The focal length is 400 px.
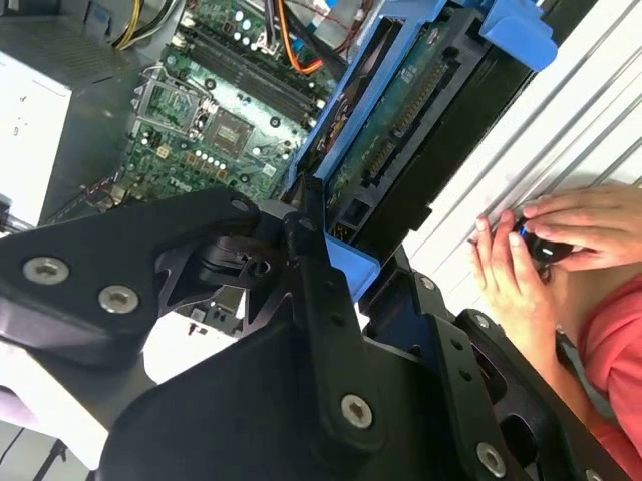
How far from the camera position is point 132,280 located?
71mm

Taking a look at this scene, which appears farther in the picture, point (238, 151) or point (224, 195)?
point (238, 151)

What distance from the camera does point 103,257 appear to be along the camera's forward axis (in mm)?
72

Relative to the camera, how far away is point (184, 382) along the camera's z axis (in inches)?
2.48

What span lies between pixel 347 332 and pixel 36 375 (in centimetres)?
5.2

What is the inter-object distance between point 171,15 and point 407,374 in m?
0.41

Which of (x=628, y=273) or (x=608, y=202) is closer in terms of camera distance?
(x=608, y=202)

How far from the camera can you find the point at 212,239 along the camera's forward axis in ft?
0.33

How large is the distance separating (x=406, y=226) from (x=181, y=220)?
0.227ft

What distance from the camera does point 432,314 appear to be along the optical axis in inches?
4.31

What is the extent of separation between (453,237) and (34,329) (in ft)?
1.62

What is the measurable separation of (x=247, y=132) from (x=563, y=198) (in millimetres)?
355

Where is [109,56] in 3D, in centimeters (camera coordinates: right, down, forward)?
(-18.9, -16.5, 35.6)

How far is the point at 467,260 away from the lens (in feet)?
1.71

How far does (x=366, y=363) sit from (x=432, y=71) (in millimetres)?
81

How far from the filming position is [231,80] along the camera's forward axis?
0.40 metres

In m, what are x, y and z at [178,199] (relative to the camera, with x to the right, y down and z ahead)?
(-0.034, -0.009, 0.097)

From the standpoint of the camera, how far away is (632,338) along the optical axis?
1.867ft

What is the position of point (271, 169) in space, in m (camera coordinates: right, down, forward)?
(-0.054, -0.077, 0.447)

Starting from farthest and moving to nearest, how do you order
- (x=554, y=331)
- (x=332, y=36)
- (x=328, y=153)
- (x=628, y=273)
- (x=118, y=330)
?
1. (x=628, y=273)
2. (x=554, y=331)
3. (x=332, y=36)
4. (x=328, y=153)
5. (x=118, y=330)

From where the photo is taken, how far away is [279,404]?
0.07 m

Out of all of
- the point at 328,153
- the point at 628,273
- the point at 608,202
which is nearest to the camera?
the point at 328,153

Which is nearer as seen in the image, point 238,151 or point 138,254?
point 138,254
